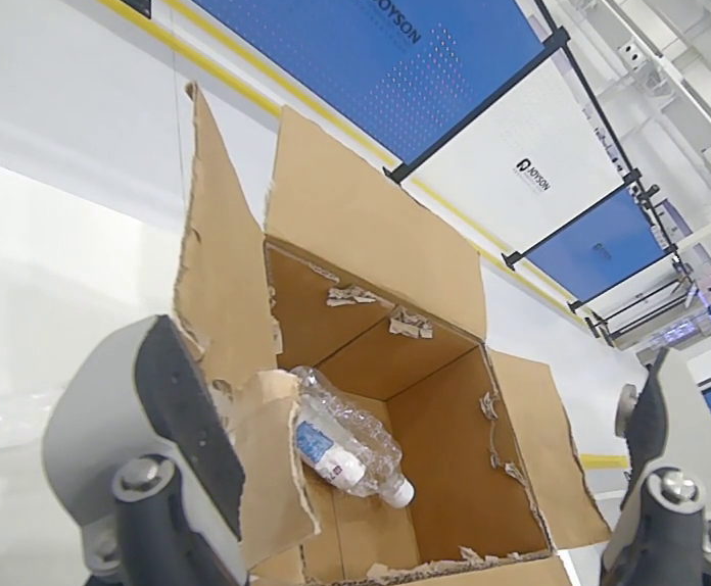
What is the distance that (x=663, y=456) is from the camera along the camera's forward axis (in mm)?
83

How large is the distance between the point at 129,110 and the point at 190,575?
1.78 m

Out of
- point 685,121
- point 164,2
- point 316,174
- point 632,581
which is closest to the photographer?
point 632,581

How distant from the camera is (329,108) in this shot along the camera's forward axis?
2529 millimetres

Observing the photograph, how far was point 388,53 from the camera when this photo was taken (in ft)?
7.48

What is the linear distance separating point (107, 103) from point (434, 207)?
81.35 inches

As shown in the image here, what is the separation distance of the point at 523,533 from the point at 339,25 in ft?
7.23

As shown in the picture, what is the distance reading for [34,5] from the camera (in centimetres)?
155.3

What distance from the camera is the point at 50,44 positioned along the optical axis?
4.977ft

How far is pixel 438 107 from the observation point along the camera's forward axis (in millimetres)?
2563

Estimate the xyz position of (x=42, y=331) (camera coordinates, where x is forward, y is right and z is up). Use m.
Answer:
(0.380, -0.230, -0.029)

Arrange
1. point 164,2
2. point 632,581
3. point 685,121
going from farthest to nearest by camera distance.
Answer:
point 685,121
point 164,2
point 632,581

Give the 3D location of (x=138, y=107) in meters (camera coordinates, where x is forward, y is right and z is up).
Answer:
(1.656, -0.682, 0.583)

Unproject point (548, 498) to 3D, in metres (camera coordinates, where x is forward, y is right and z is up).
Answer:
(0.453, 0.191, -0.206)

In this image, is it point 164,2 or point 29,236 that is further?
point 164,2

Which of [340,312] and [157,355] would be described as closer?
[157,355]

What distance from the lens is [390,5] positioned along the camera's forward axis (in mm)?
2103

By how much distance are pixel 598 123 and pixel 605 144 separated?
0.557 feet

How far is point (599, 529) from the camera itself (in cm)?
49.0

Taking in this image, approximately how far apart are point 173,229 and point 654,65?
6537 mm

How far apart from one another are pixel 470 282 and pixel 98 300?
1.203ft

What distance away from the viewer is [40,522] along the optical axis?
1.017 feet

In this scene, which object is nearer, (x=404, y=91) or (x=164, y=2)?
(x=164, y=2)
